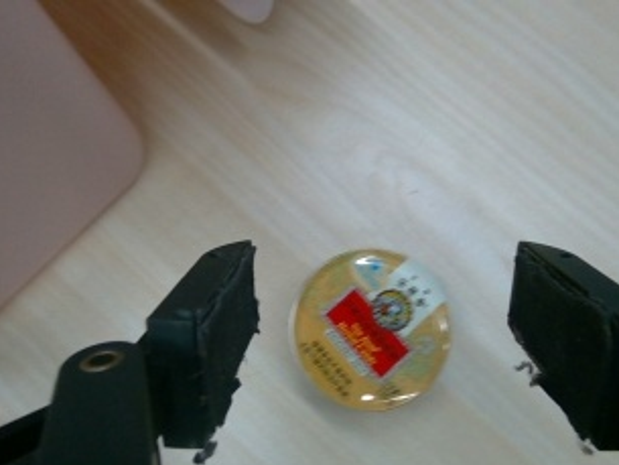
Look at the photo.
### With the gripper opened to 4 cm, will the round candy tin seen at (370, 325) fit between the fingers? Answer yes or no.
No.

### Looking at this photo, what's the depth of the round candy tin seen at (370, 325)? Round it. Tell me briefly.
Roughly 19 cm.

